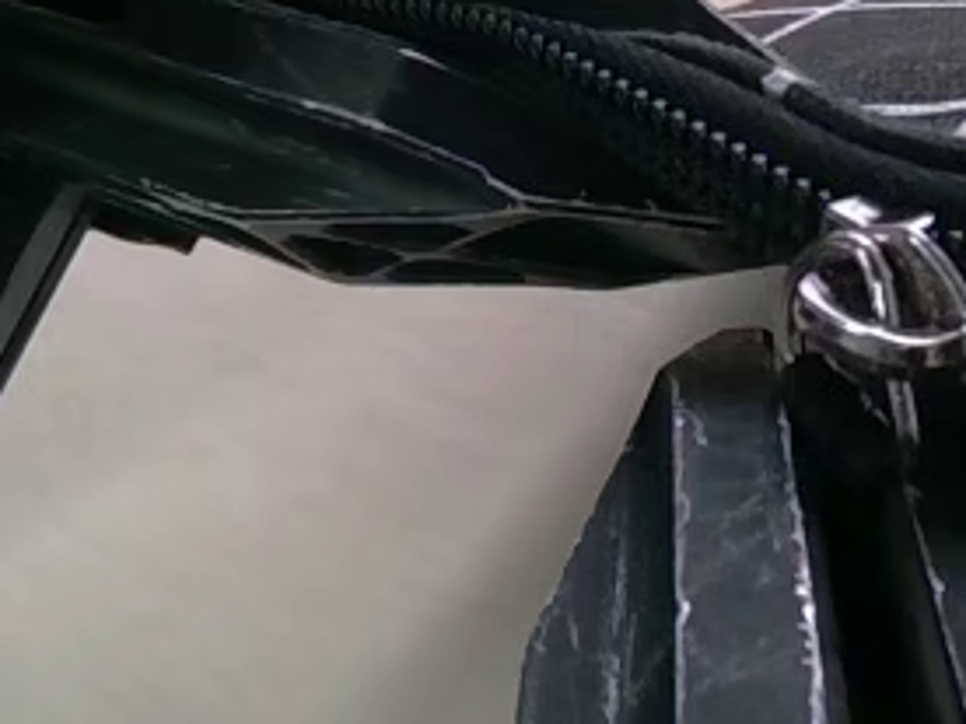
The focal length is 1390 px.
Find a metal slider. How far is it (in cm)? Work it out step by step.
Pixel: (883, 302)
Edges: (815, 242), (956, 369)
Span in the image = sqrt((956 - 815)^2 + (369 - 242)^2) = 190 px
True span: about 1.1 cm
Distance = focal length * true span / span in the image = 1390 * 1.1 / 190 = 8.0 cm
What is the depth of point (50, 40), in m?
0.11
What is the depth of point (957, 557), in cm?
6.7
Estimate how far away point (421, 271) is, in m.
0.11
